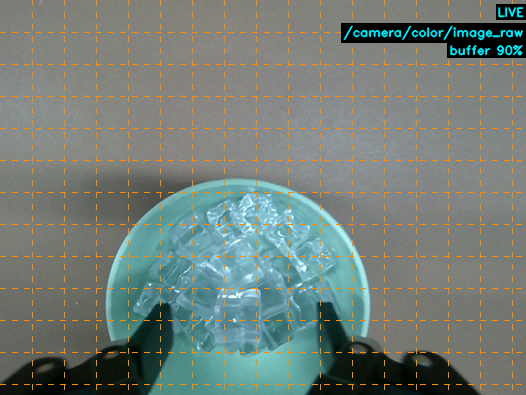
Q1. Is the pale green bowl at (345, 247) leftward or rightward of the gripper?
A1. Right

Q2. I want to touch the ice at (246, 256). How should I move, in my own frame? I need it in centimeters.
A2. 0.1 centimeters to the right, 2.4 centimeters up, 2.4 centimeters forward

